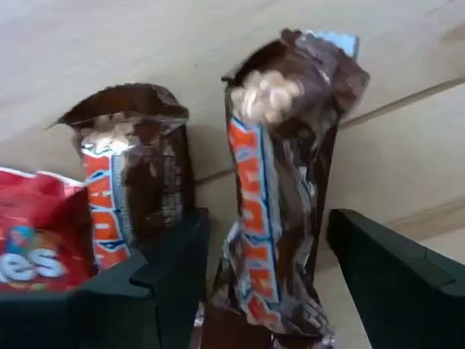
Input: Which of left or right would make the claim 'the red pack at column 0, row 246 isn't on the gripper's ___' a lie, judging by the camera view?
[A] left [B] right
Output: [A] left
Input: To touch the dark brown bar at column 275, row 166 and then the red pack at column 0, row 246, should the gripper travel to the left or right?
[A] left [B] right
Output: [A] left
